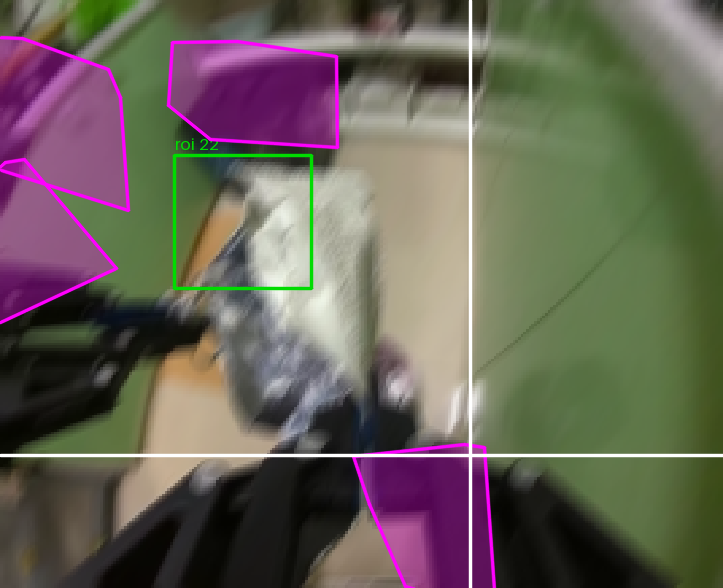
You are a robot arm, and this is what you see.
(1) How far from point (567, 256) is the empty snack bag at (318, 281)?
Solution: 27.9 centimeters
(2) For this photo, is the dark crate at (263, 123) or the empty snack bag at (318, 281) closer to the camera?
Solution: the empty snack bag
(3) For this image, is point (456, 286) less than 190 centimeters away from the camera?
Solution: yes
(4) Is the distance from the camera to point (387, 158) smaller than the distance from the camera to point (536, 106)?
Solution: no
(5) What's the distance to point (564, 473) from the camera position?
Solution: 20.1 centimeters
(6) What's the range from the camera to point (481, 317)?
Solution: 76.5 centimeters
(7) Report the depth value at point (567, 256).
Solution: 27.6 centimeters
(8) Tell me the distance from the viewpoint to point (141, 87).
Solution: 64.7 centimeters
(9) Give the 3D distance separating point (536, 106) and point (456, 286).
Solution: 59.6 centimeters
